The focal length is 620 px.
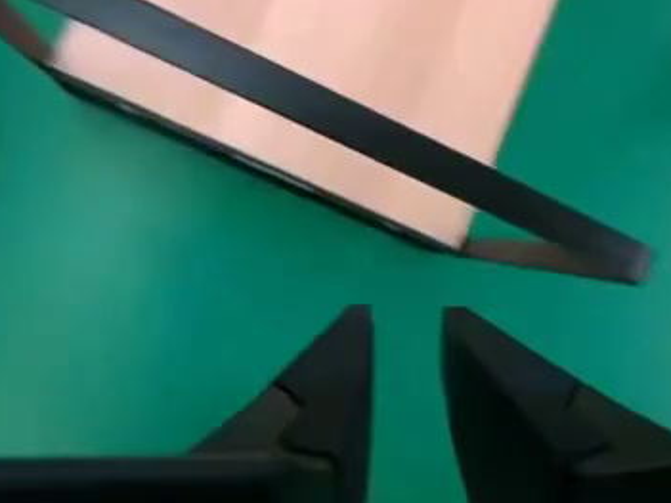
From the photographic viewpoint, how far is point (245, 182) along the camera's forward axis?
31.4cm

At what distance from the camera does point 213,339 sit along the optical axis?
1.019 ft

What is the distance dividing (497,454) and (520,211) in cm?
9.2

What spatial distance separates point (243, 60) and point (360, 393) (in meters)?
0.093

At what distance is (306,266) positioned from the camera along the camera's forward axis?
0.322 meters

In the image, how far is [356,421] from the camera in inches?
2.73

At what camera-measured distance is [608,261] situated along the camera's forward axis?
168 mm

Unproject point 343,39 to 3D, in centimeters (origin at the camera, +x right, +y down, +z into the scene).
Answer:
(0.3, -9.7, 27.8)

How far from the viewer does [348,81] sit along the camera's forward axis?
0.914 feet

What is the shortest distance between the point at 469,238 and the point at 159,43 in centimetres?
19.7

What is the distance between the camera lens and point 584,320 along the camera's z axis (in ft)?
1.198

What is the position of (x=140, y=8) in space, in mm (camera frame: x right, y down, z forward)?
(-43, -54, 135)

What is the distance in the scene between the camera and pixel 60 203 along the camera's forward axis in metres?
0.291

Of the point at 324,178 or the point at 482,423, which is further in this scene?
the point at 324,178

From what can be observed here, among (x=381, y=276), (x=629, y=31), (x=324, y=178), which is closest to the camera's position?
(x=324, y=178)

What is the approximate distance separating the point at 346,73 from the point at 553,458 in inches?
9.45

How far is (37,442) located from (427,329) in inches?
7.85

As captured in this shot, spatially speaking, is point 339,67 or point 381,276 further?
point 381,276

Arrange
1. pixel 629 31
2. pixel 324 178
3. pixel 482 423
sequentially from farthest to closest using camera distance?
pixel 629 31, pixel 324 178, pixel 482 423

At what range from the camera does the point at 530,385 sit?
74 millimetres

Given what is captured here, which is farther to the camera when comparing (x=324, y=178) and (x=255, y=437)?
(x=324, y=178)

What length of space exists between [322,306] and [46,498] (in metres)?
0.288

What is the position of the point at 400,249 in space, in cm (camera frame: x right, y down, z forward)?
(3.5, -0.1, 33.5)
